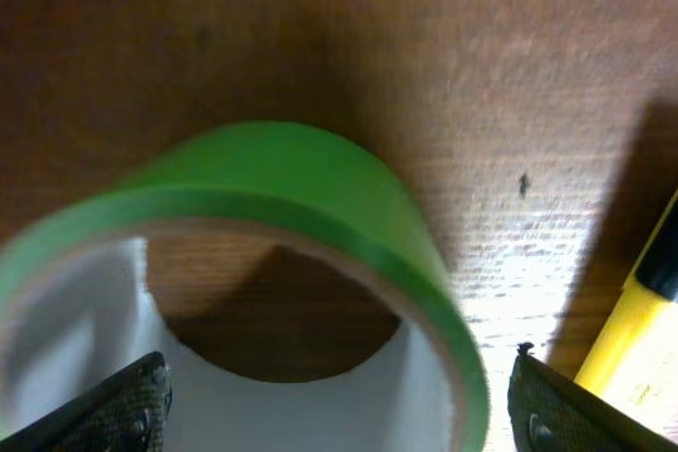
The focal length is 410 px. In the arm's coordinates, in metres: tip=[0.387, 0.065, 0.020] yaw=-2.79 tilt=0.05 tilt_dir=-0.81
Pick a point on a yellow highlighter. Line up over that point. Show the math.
Yellow highlighter: pixel (677, 315)
Spot straight below the gripper: (341, 310)
Offset right in the image ~ 0.082 m
Offset up in the image ~ 0.011 m
Image right, in the arm's axes = (cos(yaw), sin(yaw)) = (cos(-2.79), sin(-2.79)) = (-0.939, -0.344)
Image up, in the arm's axes = (-sin(yaw), cos(yaw)) = (0.344, -0.939)
Move = offset right * image right + offset up * image up = 0.082 * (-0.939, -0.344) + 0.011 * (0.344, -0.939) = (-0.073, -0.039) m
New position = tip + move = (0.387, 0.065) + (-0.073, -0.039) = (0.314, 0.026) m
Distance to move = sqrt((-0.073)**2 + (-0.039)**2) = 0.083 m
Lined up already (within 0.02 m)? 0.083 >= 0.02, so no
